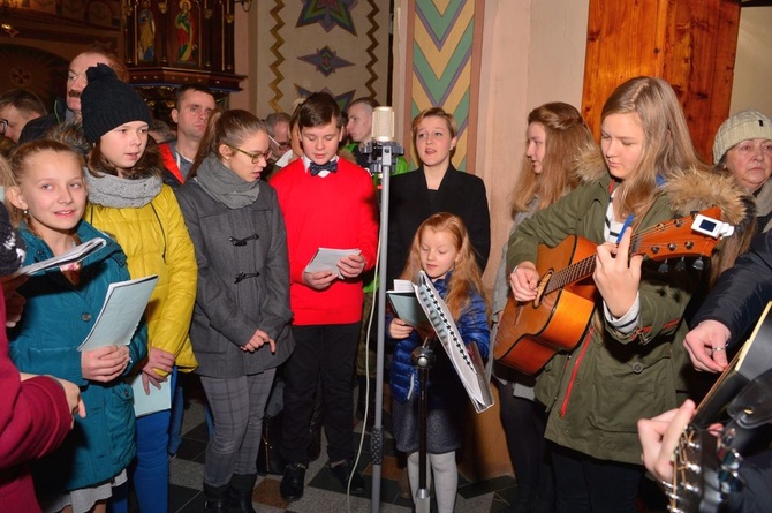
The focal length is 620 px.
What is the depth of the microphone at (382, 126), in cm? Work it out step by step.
Opposite edges: (383, 106), (382, 142)
Actual size parallel to the image plane ≈ 10.7 cm
Apparent size = sqrt((383 - 382)^2 + (142 - 106)^2) = 36 px
Depth = focal length * actual size / apparent size = 620 * 10.7 / 36 = 184.3 cm
